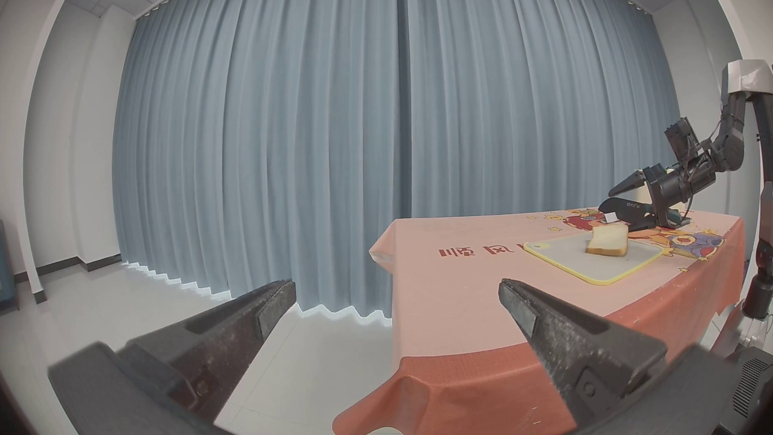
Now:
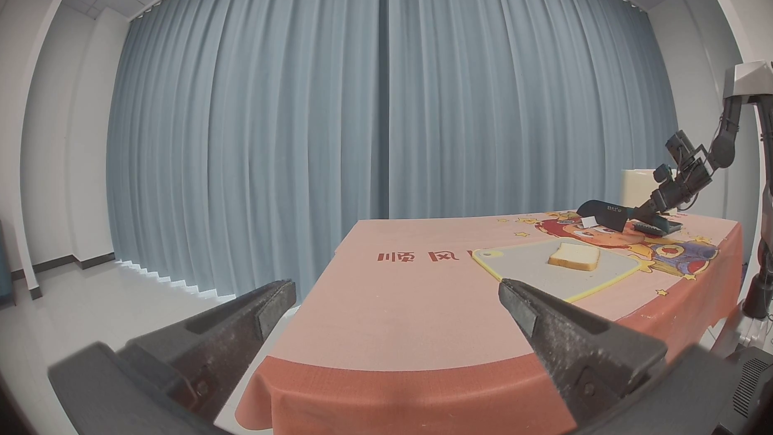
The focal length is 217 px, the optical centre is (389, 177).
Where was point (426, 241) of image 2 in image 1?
[473, 237]
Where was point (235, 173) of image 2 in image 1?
[252, 173]
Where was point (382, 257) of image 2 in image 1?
[444, 253]
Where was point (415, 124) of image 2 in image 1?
[435, 124]
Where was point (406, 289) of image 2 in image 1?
[485, 279]
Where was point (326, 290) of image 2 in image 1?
[412, 286]
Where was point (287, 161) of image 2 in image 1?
[307, 161]
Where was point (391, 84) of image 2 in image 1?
[412, 85]
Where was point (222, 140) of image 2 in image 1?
[238, 140]
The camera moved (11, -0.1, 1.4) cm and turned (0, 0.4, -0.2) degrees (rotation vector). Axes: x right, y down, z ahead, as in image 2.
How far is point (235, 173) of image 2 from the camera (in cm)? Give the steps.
Same point in image 1: (252, 173)
Lens distortion: too large to triangulate
Estimated depth ≈ 119.4 cm
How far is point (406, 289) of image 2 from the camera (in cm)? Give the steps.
Same point in image 1: (485, 279)
Lens distortion: too large to triangulate
Estimated depth ≈ 26.2 cm
